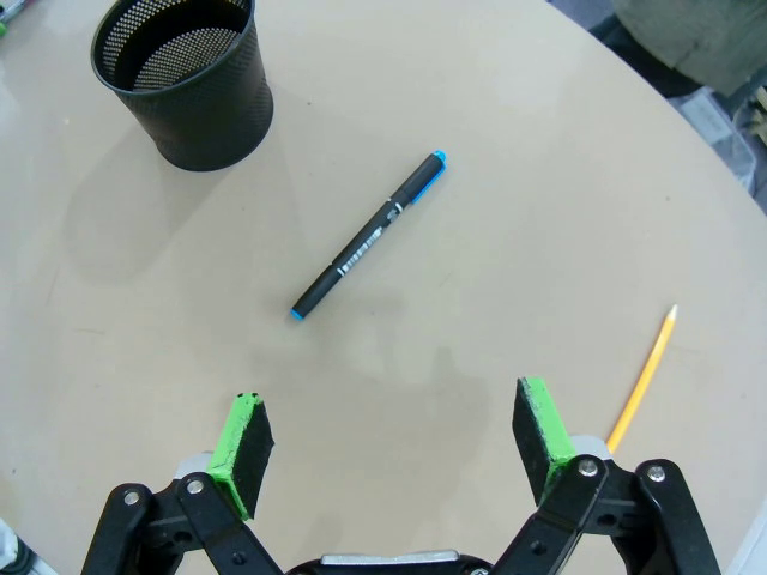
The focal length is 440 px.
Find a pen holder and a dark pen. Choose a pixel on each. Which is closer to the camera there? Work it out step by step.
Pen holder: at (180, 60), depth ≈ 22.1 cm
Dark pen: at (416, 185), depth ≈ 25.1 cm
Depths: 22.1 < 25.1
Closer: pen holder
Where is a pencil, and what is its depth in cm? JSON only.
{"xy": [666, 328], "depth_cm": 27.2}
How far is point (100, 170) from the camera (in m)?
0.23
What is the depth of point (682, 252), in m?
0.29
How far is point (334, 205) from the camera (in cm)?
25.2
